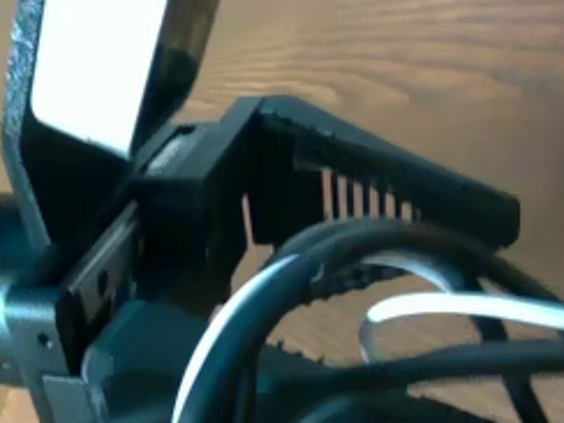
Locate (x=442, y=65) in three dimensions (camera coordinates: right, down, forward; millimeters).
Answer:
(89, -81, 450)

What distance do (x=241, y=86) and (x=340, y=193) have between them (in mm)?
480

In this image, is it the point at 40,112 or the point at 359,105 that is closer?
the point at 40,112

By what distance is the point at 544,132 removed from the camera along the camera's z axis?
364mm

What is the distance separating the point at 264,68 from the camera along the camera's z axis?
26.18 inches

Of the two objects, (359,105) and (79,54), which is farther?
(359,105)

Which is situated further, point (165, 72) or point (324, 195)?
point (324, 195)

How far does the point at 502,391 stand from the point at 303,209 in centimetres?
14.1

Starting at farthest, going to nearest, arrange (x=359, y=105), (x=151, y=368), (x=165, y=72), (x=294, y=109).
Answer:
(x=359, y=105) → (x=294, y=109) → (x=165, y=72) → (x=151, y=368)

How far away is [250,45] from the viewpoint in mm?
715

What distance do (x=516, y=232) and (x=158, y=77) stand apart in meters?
0.119

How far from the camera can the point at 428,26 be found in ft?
1.579

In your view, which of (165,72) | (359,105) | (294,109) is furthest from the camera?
(359,105)

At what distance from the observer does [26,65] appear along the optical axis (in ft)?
0.457

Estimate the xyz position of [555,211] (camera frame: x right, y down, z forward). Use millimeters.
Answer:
(115, 1, 339)

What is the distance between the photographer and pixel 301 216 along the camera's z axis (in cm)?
23.1

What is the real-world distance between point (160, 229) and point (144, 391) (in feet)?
0.228

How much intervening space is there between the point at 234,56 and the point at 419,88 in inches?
12.41

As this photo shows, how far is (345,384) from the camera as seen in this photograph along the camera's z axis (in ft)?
0.427

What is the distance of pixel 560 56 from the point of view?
377mm

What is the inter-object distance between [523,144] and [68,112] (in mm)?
276

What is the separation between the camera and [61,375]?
0.483 ft

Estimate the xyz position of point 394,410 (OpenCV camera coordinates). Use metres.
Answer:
(0.019, 0.035, 0.131)
